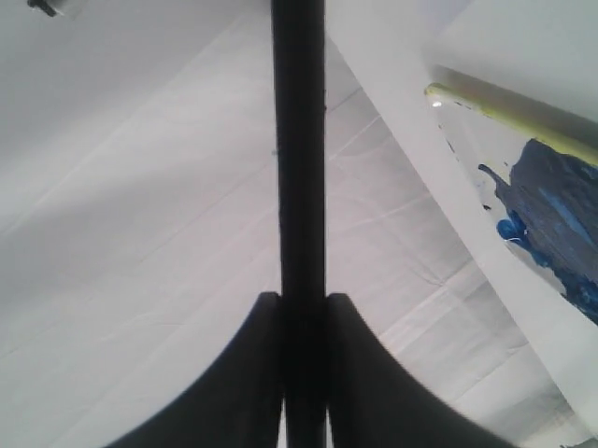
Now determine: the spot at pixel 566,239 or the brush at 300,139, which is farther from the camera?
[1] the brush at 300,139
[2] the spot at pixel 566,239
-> [2]
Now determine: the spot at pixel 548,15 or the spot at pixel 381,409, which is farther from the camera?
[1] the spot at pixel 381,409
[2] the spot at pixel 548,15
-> [2]
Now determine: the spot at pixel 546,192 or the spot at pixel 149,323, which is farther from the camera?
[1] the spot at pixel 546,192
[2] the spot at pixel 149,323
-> [2]
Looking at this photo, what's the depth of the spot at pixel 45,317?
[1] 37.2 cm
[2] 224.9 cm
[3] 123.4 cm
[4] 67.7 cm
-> [4]
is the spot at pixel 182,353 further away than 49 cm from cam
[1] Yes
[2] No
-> [1]
